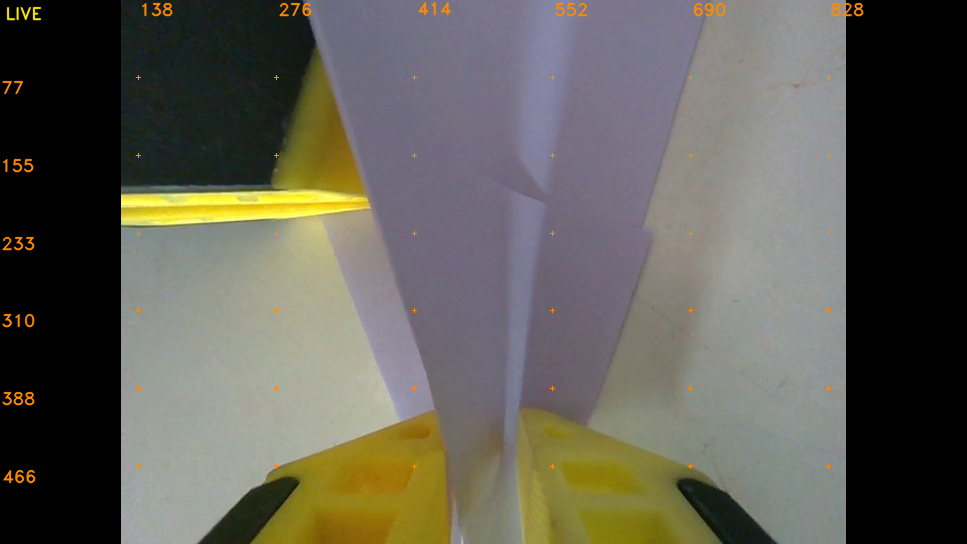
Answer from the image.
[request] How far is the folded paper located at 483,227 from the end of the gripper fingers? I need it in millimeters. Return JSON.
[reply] {"value_mm": 44}
